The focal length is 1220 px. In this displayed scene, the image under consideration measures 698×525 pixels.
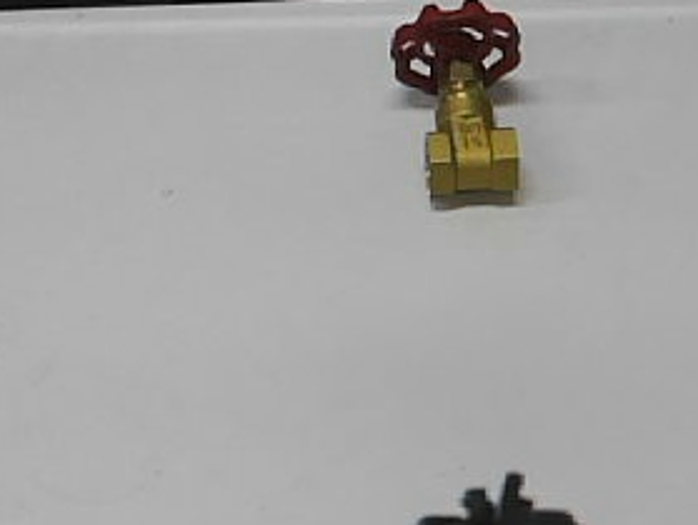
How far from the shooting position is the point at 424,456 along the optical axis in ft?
1.281

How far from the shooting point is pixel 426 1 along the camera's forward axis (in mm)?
550

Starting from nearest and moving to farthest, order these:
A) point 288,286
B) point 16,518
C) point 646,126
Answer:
1. point 16,518
2. point 288,286
3. point 646,126

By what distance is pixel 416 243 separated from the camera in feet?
1.486

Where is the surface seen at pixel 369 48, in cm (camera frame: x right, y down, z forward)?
(0.9, -9.1, 53.0)

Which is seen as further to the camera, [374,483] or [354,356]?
[354,356]

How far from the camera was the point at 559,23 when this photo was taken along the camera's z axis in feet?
1.760

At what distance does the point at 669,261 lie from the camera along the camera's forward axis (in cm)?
44.0

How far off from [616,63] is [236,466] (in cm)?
24.5

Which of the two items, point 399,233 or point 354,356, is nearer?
point 354,356

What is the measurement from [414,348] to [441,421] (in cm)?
3.1

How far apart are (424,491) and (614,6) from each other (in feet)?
0.865

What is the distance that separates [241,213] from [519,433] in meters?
0.141

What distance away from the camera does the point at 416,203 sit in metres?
0.467

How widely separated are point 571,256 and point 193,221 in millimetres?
141

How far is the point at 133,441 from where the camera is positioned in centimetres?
40.1

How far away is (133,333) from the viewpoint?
431 mm

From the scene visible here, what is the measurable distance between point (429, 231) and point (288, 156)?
6.8 centimetres

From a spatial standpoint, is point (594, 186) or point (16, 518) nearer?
point (16, 518)

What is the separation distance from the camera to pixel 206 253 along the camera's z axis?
455mm

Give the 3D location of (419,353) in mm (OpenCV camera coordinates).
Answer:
(24, 31, 419)

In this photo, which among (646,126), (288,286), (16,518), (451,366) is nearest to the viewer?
(16,518)

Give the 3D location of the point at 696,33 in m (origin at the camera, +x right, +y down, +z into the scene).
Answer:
(0.151, -0.100, 0.527)
